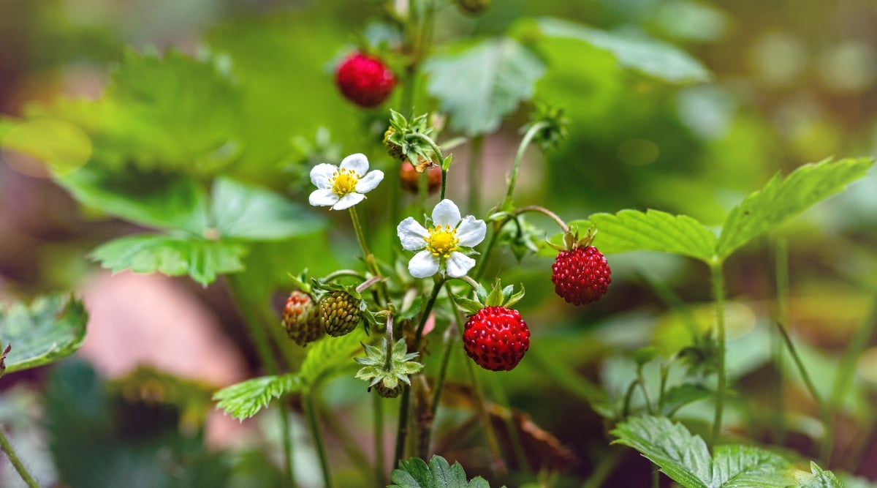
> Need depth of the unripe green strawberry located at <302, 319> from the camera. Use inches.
7.3 inches
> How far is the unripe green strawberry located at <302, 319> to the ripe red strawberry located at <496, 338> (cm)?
3.9 centimetres
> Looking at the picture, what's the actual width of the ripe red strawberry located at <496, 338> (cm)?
1.1 centimetres
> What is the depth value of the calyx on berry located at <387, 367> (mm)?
171 millimetres
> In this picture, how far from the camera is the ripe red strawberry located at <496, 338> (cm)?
16.8 centimetres
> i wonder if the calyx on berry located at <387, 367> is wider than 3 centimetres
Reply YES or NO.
NO
